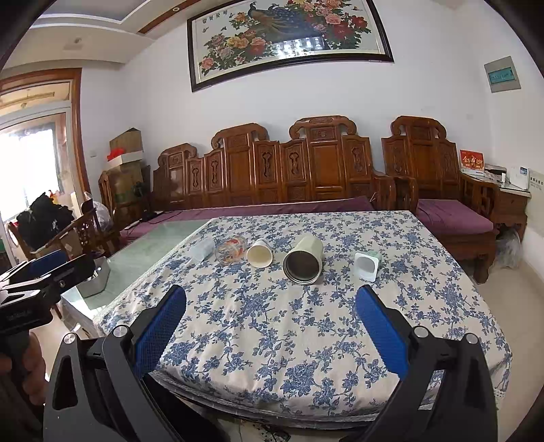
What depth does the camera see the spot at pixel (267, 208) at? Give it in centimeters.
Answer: approx. 149 centimetres
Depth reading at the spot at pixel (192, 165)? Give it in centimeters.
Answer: approx. 183 centimetres
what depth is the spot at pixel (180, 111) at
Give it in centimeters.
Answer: approx. 172 centimetres
